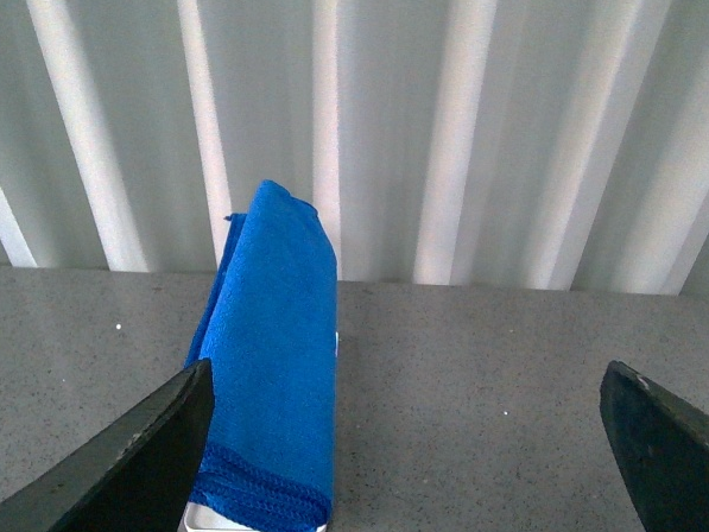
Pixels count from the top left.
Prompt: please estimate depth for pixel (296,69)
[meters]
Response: ~0.564 m

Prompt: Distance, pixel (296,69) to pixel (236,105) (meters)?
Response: ~0.082 m

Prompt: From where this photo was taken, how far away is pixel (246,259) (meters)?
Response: ~0.356 m

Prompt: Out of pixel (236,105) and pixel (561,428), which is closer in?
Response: pixel (561,428)

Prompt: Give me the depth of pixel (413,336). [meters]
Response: ~0.576 m

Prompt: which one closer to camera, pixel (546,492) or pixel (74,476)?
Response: pixel (74,476)

